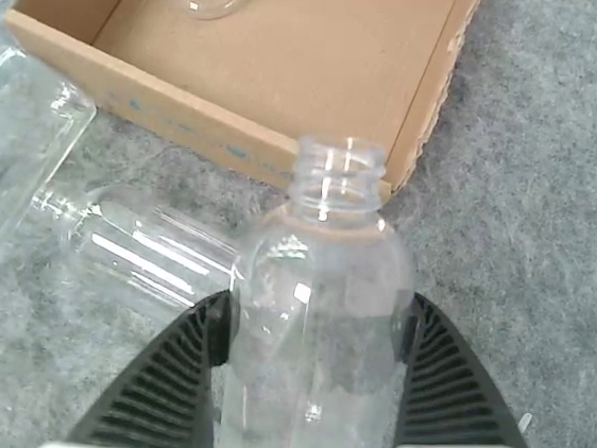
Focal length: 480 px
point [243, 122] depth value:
188mm
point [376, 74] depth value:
246mm
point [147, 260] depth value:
224mm
